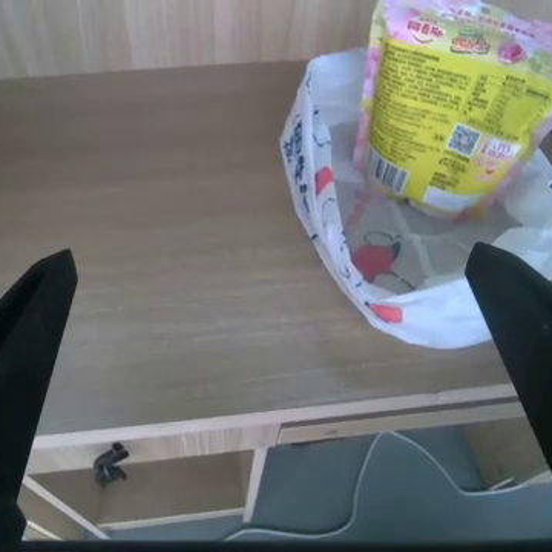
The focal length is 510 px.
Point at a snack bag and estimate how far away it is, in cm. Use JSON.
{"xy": [473, 69], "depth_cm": 41.0}
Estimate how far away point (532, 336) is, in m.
0.102
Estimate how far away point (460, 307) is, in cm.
36.1
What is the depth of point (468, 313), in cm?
36.3
